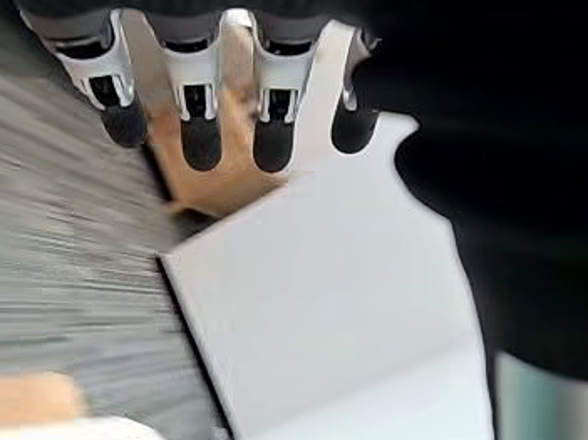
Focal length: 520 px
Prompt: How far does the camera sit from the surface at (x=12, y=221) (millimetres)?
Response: 1046 mm.

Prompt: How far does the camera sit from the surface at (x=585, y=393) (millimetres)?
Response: 70 mm.

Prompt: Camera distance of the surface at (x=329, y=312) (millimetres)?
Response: 1383 mm.

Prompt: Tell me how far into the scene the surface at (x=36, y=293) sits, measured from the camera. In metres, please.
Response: 1.007 m.

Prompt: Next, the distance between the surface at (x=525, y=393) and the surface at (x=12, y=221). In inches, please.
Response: 45.4 in.

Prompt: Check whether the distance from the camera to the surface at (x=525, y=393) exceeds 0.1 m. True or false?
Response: False.

